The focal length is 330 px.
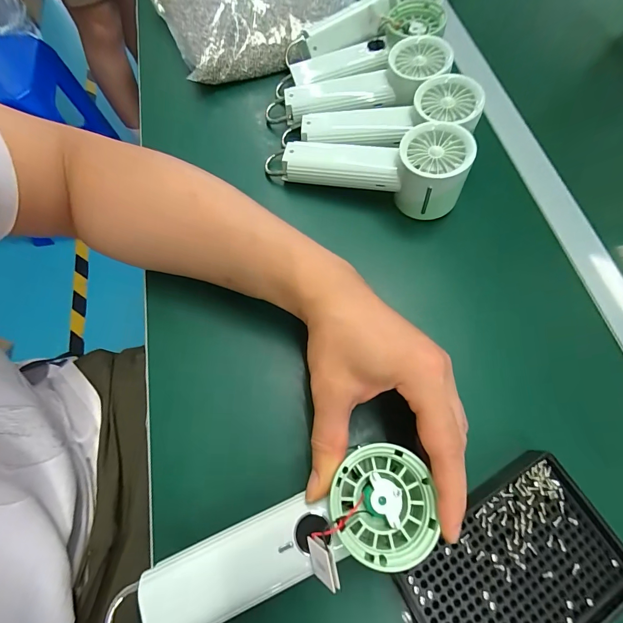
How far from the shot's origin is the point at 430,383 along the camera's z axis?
0.613 feet

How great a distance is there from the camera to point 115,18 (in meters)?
0.908

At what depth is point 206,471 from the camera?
9.97 inches

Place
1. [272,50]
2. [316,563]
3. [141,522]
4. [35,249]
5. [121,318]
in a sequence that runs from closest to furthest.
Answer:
[316,563]
[141,522]
[272,50]
[35,249]
[121,318]

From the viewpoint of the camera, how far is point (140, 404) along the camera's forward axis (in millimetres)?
397

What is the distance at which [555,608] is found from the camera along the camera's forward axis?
0.677ft

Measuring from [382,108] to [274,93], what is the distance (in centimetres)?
14.1

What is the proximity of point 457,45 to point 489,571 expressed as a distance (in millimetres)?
617

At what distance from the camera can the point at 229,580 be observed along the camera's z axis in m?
0.188

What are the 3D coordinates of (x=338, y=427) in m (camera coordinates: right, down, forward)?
(0.016, 0.070, 0.200)

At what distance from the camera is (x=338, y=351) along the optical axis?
0.668 feet

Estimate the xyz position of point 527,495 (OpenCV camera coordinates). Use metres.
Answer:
(0.148, 0.126, 0.229)

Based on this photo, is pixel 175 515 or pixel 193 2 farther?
pixel 193 2

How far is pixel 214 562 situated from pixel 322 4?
573 mm

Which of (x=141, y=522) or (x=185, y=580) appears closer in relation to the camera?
(x=185, y=580)

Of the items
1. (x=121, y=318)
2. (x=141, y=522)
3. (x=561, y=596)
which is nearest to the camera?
(x=561, y=596)

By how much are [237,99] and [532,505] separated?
499 mm

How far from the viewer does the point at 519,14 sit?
0.911 meters

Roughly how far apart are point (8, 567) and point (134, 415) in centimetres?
16.5

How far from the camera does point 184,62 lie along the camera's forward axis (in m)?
0.406

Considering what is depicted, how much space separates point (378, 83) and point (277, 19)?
16.1 cm

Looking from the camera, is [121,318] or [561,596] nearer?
[561,596]

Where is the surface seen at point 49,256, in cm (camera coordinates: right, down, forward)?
(-91.0, -19.0, 116.1)
